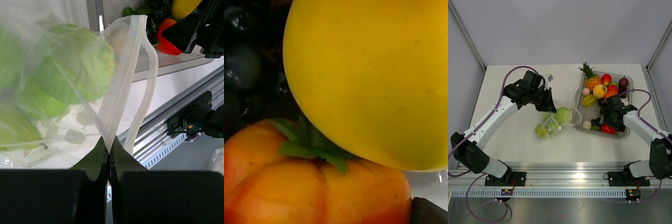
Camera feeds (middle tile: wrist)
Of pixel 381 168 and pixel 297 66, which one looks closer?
pixel 297 66

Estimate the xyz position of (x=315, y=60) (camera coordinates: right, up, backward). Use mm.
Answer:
(-5, 13, -99)

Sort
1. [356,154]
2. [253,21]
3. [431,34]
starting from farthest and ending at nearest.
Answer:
[253,21], [356,154], [431,34]

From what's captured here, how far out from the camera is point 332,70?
97 millimetres

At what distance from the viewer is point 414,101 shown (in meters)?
0.092

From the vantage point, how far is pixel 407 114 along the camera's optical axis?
94mm

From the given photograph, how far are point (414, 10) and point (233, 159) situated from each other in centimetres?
7.3

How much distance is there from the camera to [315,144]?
0.125 metres

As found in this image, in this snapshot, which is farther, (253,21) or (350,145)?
(253,21)

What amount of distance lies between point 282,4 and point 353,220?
0.262ft

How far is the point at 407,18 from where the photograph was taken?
89mm

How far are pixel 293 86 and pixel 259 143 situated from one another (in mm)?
27

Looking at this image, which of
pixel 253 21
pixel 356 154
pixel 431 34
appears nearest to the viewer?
pixel 431 34

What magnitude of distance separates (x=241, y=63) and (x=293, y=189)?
0.049 metres

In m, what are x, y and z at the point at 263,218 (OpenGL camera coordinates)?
(-0.022, -0.033, -0.111)

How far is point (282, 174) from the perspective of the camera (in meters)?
0.117

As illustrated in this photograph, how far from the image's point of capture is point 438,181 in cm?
19.5

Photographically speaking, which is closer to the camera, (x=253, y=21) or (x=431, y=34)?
(x=431, y=34)

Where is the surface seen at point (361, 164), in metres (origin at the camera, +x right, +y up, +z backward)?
(0.008, -0.017, -0.123)

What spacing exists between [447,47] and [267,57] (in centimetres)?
7.1

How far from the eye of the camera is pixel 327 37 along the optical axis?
9.7cm

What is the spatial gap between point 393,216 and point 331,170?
27 mm

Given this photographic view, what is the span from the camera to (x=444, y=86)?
0.297ft
